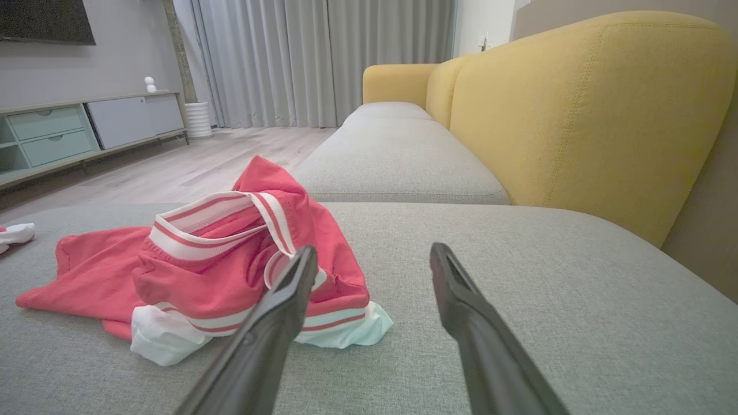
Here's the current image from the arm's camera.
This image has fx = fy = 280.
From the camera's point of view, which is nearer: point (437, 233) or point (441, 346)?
point (441, 346)

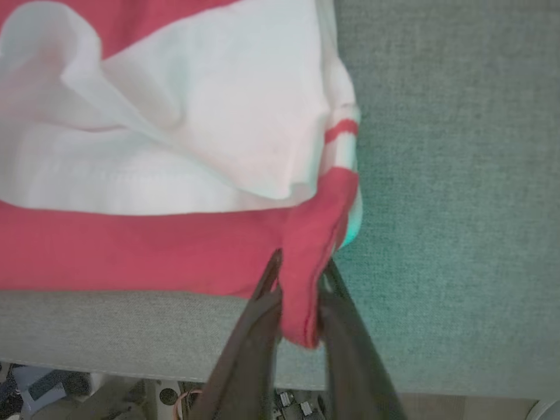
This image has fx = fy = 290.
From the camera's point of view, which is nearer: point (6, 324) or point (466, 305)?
point (466, 305)

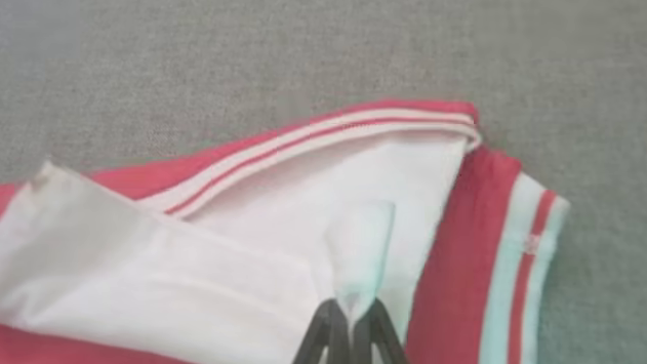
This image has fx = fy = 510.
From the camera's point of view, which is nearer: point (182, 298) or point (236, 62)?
point (182, 298)

